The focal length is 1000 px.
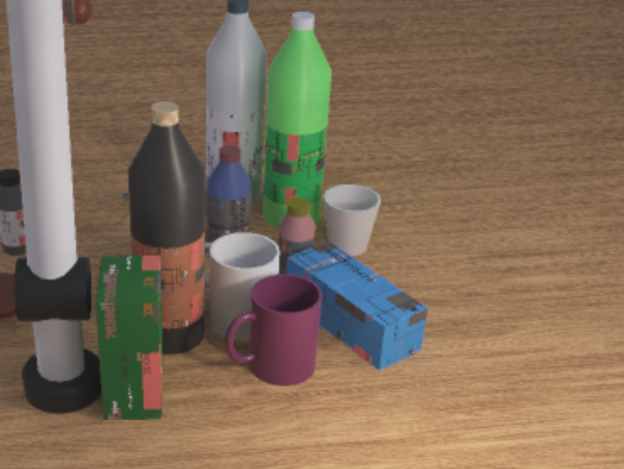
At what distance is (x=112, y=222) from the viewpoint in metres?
1.490

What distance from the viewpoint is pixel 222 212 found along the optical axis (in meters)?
1.388

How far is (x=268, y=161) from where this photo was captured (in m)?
1.471

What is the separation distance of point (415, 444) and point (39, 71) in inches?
22.30

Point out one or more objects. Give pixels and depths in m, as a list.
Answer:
- mug (281, 334): 1.151 m
- box (362, 305): 1.227 m
- cup (349, 222): 1.411 m
- bottle (237, 93): 1.452 m

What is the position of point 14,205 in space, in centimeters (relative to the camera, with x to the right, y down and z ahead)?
(-41.1, -4.0, 135.6)

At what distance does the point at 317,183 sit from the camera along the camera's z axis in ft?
4.859

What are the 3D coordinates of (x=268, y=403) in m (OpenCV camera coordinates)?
(-0.051, 0.197, 1.160)

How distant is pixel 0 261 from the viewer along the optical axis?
1.380 metres

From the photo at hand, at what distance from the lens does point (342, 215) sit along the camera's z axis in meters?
1.406

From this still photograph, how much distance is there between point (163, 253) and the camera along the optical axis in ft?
3.769

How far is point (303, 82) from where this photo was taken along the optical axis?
1.383m
